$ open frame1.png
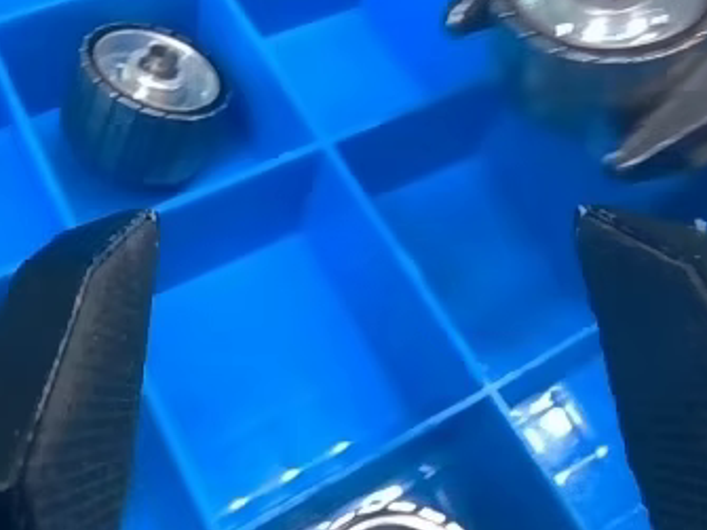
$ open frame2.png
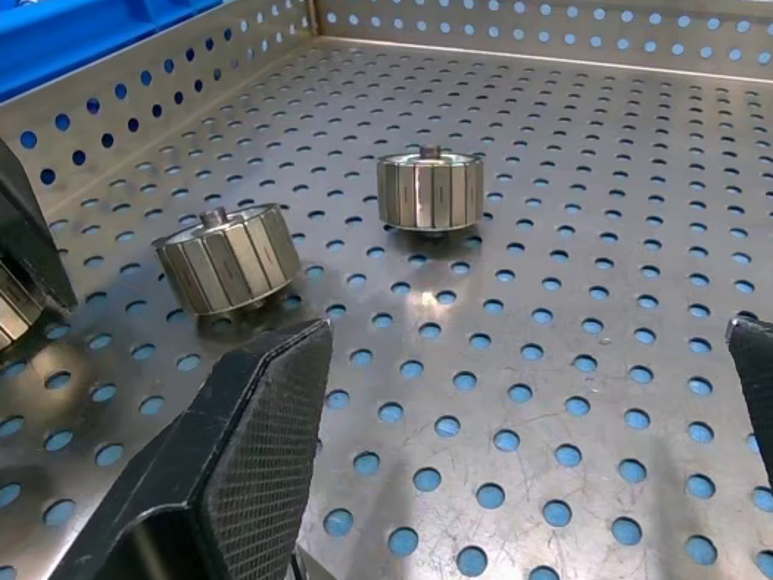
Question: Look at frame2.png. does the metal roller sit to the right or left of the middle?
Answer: Left

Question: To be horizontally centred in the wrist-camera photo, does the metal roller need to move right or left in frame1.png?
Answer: Right

